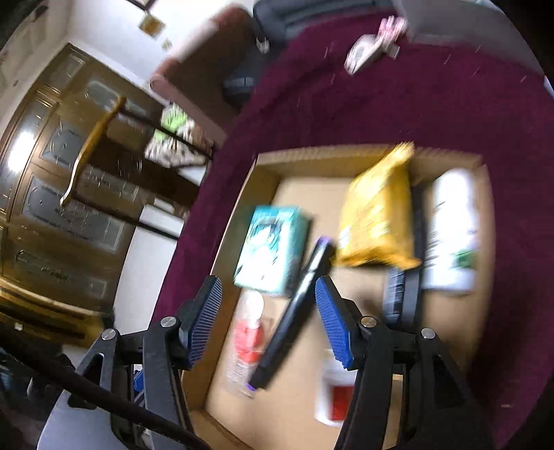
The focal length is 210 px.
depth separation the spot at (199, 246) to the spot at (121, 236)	205.6cm
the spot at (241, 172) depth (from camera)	25.7cm
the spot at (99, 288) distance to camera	202.2cm
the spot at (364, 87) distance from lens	19.8cm
